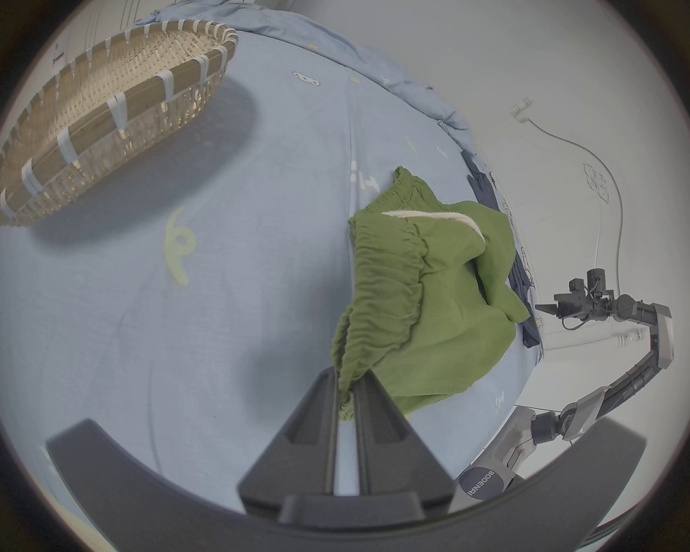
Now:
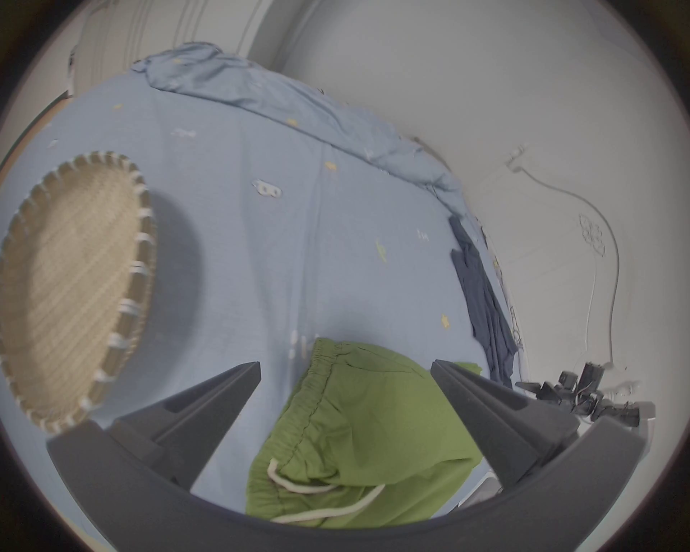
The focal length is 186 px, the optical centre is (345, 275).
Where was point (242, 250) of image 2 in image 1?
[294, 104]
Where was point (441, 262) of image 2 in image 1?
[460, 179]
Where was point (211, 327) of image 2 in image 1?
[268, 143]
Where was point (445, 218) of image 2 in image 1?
[458, 151]
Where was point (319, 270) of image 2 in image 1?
[364, 135]
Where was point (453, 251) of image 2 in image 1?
[469, 176]
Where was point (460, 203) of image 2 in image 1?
[470, 142]
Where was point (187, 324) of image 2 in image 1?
[242, 137]
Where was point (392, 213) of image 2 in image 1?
[413, 126]
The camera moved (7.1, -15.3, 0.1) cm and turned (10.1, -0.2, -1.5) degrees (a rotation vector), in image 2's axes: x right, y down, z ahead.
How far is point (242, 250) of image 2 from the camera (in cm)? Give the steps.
Same point in image 1: (294, 104)
Lens distortion: too large to triangulate
Depth ~ 21.5 cm
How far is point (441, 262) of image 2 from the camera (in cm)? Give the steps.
Same point in image 1: (460, 179)
Lens distortion: too large to triangulate
Depth ~ 48.6 cm
